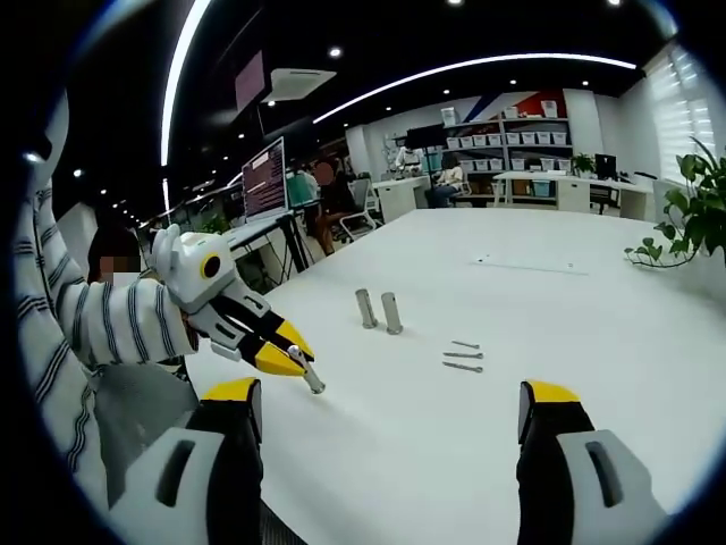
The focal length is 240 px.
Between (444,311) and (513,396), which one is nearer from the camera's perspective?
(513,396)

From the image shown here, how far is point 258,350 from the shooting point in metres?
0.195

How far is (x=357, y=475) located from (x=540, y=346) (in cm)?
26.8

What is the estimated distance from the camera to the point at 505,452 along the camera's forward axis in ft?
0.512

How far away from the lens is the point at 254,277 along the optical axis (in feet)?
7.950

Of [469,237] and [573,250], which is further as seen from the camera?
[469,237]

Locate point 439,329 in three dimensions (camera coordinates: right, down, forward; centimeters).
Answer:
(9.1, 7.7, 34.7)

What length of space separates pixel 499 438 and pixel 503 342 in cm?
14.4

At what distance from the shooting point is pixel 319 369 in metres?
0.320

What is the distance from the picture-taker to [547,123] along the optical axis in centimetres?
309.7

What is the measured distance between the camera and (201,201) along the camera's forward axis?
422.6 cm

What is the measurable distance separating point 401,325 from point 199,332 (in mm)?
289

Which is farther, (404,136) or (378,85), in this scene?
(404,136)

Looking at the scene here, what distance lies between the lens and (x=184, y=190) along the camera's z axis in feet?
12.780

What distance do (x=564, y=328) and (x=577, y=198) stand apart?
260.4 cm

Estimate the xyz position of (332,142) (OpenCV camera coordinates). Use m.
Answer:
(-1.261, -3.733, 5.817)

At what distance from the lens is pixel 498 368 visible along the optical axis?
25.2cm
